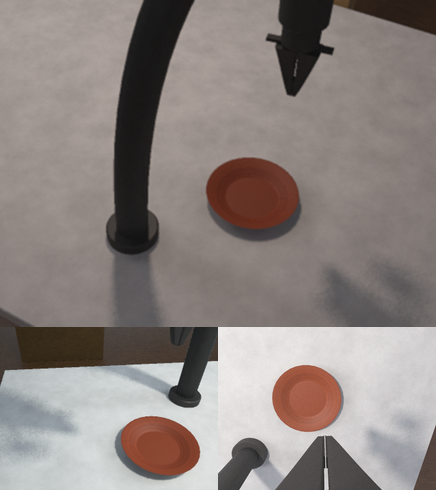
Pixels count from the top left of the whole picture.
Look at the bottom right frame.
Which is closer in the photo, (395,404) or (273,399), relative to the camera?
(273,399)

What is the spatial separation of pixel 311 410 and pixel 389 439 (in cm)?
24.4

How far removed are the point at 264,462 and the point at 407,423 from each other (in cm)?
43.0

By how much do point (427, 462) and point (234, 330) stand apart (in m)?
1.741

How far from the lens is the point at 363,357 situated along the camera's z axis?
355 millimetres

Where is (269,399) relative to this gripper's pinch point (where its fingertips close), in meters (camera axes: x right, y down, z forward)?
(-0.145, -0.053, 0.237)

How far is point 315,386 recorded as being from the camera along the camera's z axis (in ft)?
1.200

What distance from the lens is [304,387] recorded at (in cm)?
36.4

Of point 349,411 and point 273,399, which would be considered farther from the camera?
point 349,411

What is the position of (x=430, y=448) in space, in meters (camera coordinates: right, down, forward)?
(0.966, 0.377, 1.352)

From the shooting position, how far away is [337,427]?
405mm

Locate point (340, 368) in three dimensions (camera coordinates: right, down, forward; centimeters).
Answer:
(3.4, -10.0, 36.0)

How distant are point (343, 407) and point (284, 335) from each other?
0.224 m

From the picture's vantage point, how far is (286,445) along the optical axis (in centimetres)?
41.3

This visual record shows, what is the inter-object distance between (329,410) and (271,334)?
0.737 ft

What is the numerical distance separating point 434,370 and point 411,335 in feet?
0.362

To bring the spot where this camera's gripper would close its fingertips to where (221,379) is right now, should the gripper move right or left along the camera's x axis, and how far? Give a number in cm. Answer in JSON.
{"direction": "left", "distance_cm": 25.3}

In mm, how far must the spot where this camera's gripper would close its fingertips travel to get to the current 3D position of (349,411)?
266

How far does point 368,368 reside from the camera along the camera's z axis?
1.193 ft

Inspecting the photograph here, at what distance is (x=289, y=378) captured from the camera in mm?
348

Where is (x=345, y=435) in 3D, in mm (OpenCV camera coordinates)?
(53, 77, 414)

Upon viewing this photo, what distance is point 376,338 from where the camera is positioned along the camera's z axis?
345 mm

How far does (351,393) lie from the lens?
14.95 inches
